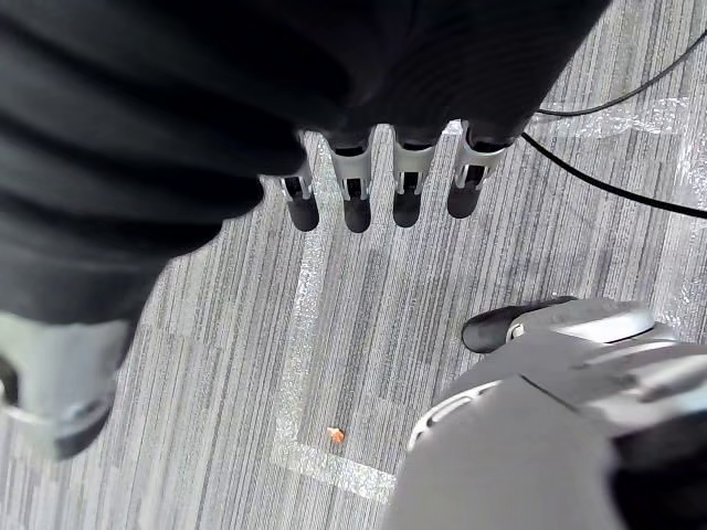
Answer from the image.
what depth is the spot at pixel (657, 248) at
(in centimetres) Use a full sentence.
The distance from the camera to the spot at pixel (657, 248) is 50.7 centimetres.
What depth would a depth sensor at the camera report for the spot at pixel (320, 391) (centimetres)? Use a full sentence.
Measured from the camera, the spot at pixel (320, 391) is 63.2 centimetres away.
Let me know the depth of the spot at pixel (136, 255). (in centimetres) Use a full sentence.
The distance from the camera to the spot at pixel (136, 255) is 6.4 centimetres.
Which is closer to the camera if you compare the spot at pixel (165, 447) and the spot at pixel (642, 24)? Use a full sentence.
In the depth comparison of the spot at pixel (165, 447) and the spot at pixel (642, 24), the closer one is the spot at pixel (642, 24).
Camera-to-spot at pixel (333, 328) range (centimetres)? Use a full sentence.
The spot at pixel (333, 328) appears at a camera distance of 62.8 centimetres.
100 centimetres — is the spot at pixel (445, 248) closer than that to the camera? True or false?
True.
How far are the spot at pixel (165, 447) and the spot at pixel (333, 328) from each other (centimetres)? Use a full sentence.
The estimated distance from the spot at pixel (333, 328) to the spot at pixel (165, 447) is 47.3 centimetres.
